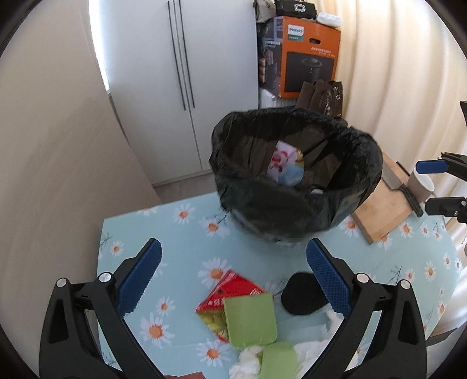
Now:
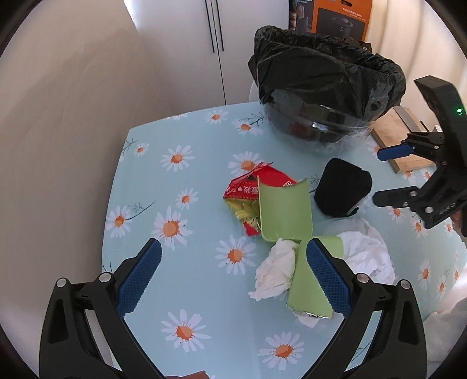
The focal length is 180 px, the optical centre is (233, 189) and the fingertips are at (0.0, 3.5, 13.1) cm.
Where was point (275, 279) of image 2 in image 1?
[244, 376]
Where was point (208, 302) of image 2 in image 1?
out of view
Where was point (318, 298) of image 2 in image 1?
out of view
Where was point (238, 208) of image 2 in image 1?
[209, 321]
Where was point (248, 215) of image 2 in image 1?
[218, 327]
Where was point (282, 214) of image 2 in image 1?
[249, 323]
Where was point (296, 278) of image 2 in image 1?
[261, 375]
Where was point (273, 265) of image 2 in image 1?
[241, 368]
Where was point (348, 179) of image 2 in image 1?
[311, 286]
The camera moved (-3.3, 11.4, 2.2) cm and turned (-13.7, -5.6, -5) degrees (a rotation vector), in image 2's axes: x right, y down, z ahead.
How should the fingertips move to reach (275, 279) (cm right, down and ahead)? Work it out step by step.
Match in image 1: (244, 376)
Lens distortion: too large to triangulate
Estimated depth ~ 16.8 cm
Right of the camera ~ 4.4 cm
Down from the camera ~ 9.4 cm
Offset = (right, down, depth) - fingertips = (4.4, 9.4, 16.8) - (0.0, 3.5, 13.1) = (4.4, 5.9, 3.7) cm
Would closing now pinch that exact spot? no
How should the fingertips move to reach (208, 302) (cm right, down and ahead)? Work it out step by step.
Match in image 1: out of view, so can't triangulate
Estimated depth ~ 19.9 cm
Right of the camera ~ -3.2 cm
Down from the camera ~ 14.6 cm
Offset = (right, down, depth) - fingertips = (-3.2, 14.6, 19.9) - (0.0, 3.5, 13.1) = (-3.2, 11.1, 6.8) cm
Would closing now pinch that exact spot? no
